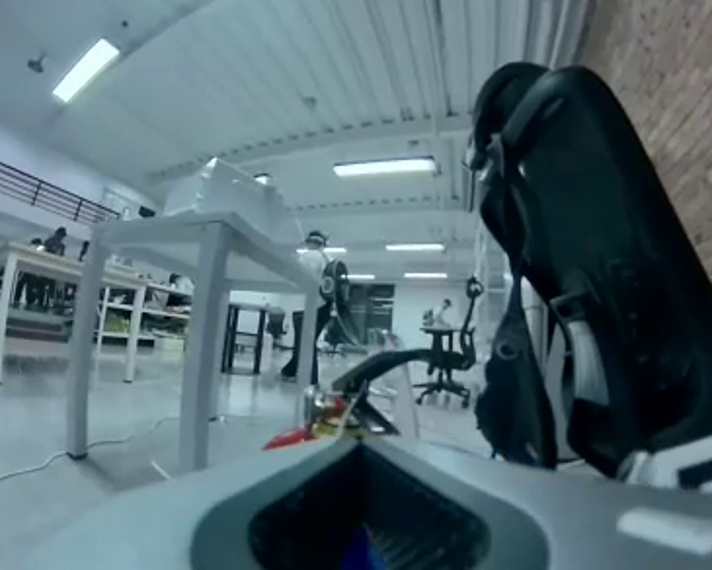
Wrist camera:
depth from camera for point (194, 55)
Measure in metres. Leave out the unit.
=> 2.13
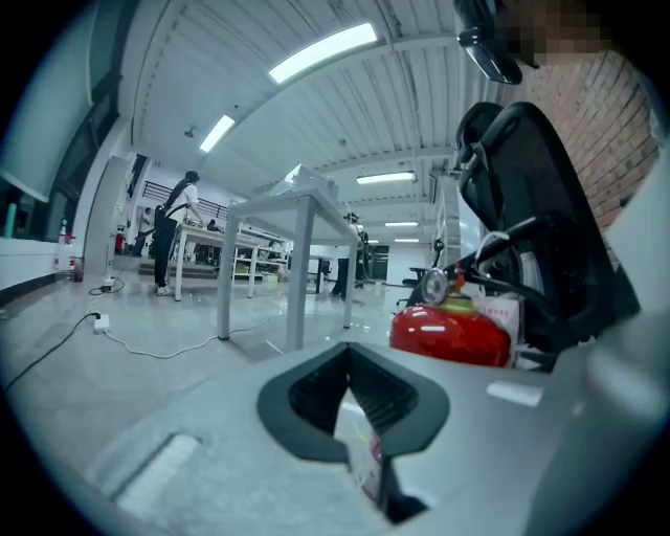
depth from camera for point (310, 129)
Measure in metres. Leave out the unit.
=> 2.23
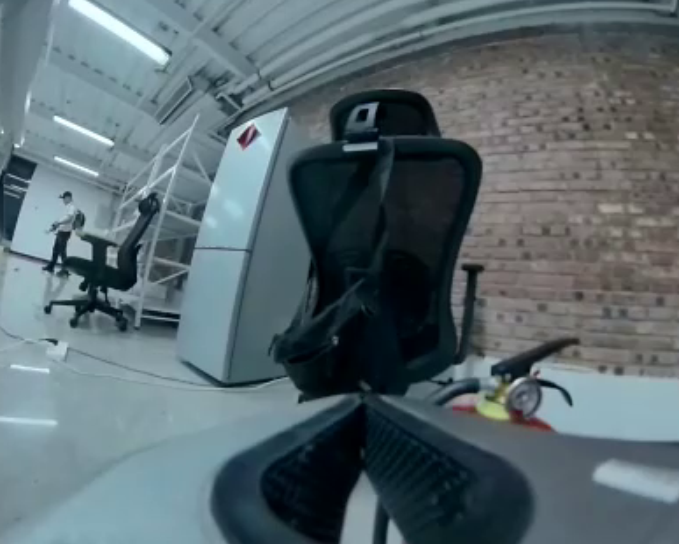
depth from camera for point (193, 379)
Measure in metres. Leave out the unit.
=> 1.15
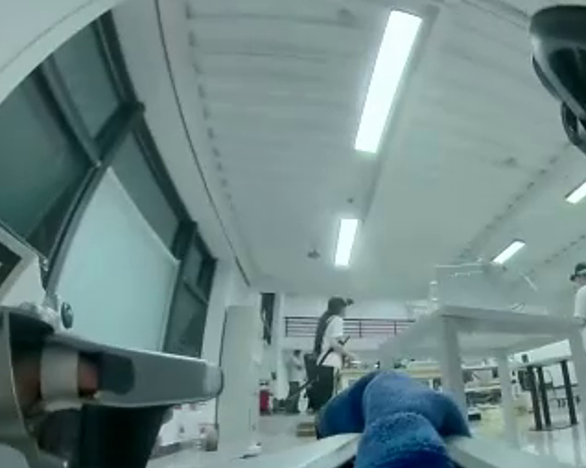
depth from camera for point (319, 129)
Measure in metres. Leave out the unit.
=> 2.77
